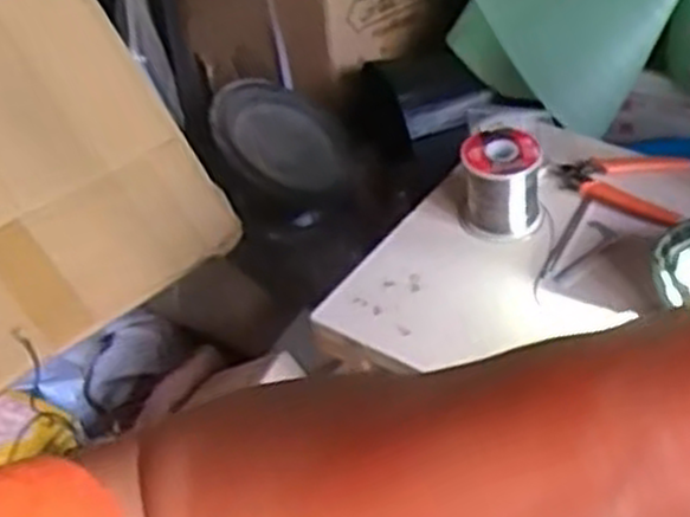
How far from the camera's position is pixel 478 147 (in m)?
0.72

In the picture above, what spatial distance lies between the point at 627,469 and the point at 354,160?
101.9cm

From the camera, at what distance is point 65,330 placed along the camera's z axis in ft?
2.92

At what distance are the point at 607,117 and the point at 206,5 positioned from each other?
1.955ft

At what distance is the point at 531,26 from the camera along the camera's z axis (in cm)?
109.3

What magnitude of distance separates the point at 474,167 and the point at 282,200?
52.0 cm

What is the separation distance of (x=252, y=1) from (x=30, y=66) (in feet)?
1.21

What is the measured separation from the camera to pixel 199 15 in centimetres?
135.5

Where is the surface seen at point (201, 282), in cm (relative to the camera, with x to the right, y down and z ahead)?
(-16.9, 2.6, 119.5)

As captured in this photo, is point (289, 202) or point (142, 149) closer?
point (142, 149)

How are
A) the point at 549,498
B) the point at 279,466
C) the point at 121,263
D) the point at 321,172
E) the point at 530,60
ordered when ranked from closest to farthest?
the point at 549,498
the point at 279,466
the point at 121,263
the point at 530,60
the point at 321,172

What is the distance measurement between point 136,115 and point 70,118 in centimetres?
6.4

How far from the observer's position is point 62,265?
91.1 centimetres

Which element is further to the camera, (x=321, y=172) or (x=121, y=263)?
(x=321, y=172)

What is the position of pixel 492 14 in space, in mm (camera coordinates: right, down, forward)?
(184, -304, 1136)

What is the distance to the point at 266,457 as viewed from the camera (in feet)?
0.99

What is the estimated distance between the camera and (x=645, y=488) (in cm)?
20.0

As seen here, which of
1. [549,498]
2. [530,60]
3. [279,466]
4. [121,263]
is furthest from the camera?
[530,60]

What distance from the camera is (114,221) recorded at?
94.6cm

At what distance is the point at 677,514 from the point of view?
19.8 cm

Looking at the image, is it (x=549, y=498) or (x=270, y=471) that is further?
(x=270, y=471)

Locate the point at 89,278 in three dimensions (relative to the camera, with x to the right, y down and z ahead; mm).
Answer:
(-230, 16, 916)

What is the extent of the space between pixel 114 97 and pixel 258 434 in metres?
0.75
